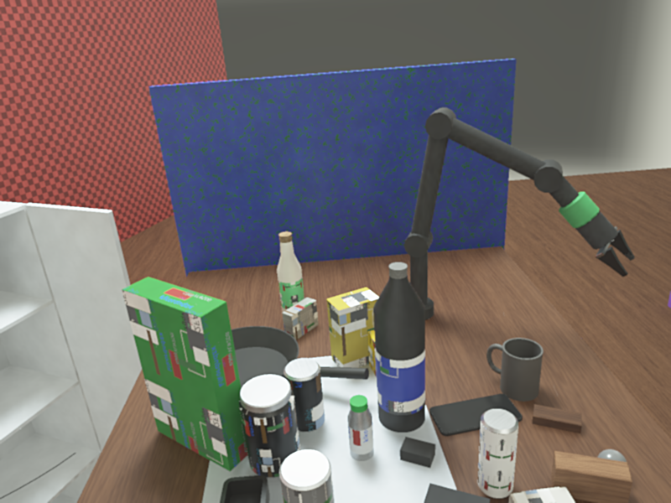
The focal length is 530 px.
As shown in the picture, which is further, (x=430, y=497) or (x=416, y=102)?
(x=416, y=102)

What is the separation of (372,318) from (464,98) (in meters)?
0.753

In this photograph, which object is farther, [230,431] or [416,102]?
[416,102]

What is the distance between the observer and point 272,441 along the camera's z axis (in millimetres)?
841

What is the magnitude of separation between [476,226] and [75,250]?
3.872 feet

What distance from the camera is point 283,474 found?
0.739 meters

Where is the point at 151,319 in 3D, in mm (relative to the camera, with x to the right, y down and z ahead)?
(-300, 111, 861)

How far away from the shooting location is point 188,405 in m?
0.894

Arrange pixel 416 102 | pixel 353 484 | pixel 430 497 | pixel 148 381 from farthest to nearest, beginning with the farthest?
pixel 416 102, pixel 148 381, pixel 353 484, pixel 430 497

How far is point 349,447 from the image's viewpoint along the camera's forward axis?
92.8 centimetres

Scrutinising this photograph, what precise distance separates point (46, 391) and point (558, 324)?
1.507 m

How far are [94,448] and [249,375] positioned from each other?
101.8cm

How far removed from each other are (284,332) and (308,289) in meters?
0.305

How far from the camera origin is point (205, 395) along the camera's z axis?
0.848m

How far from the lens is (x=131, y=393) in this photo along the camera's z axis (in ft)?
3.660

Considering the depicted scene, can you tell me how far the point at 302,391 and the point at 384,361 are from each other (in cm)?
15.5

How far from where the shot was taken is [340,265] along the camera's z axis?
164.0 centimetres

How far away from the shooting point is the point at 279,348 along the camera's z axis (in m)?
1.211

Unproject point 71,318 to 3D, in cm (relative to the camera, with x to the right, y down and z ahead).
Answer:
(-79.1, 20.2, 158.4)

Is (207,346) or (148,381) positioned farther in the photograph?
(148,381)

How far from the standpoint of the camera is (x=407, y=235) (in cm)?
165.8

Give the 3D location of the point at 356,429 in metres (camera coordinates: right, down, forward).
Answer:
(0.035, 0.294, 0.871)

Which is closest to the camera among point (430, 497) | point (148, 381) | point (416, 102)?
point (430, 497)
